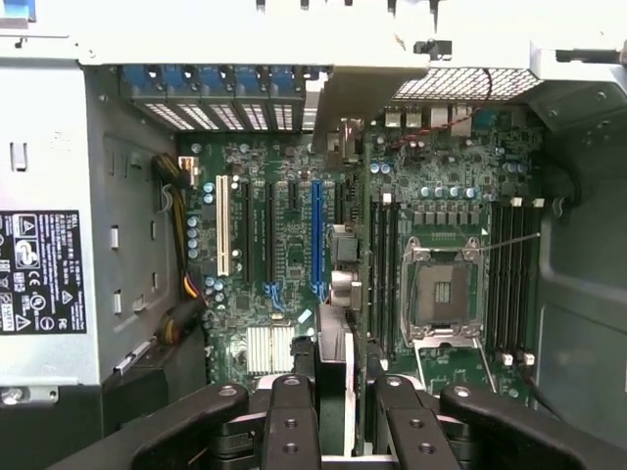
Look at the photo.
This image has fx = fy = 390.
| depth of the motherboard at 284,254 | 345 mm |
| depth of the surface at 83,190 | 194 mm |
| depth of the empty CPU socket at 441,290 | 353 mm |
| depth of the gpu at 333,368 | 118 mm |
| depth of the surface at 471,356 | 360 mm |
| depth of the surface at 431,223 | 344 mm |
